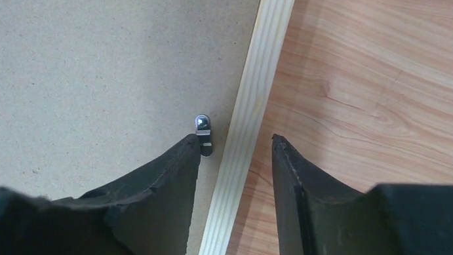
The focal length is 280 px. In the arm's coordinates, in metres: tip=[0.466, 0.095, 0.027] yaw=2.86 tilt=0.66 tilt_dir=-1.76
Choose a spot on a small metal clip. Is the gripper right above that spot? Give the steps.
Small metal clip: at (201, 120)
Spot straight below the gripper: (233, 141)
Error right in the image ≈ -0.018 m
Error up in the image ≈ 0.011 m
Image right, in the arm's axes = (cos(yaw), sin(yaw)) = (cos(2.86), sin(2.86)) = (-0.961, 0.278)
Image up, in the arm's axes = (-sin(yaw), cos(yaw)) = (-0.278, -0.961)
Move = error right × image right + error up × image up = -0.018 × (-0.961, 0.278) + 0.011 × (-0.278, -0.961) = (0.014, -0.016) m
Goal = tip + move = (0.466, 0.095) + (0.014, -0.016) = (0.480, 0.079) m
Length of the move = √(0.014² + (-0.016)²) = 0.021 m
Lined up (within 0.02 m)? 0.021 ≥ 0.02, so no
